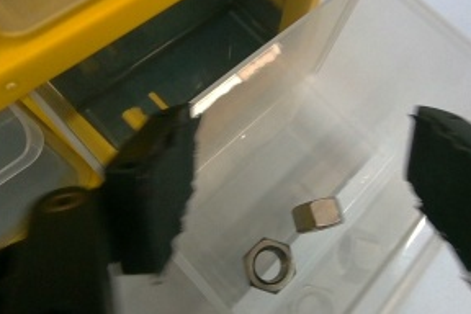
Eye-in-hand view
With the gripper opened to 2 in, will the small metal nut near (270, 285) fit between the fingers? Return a boolean.
True
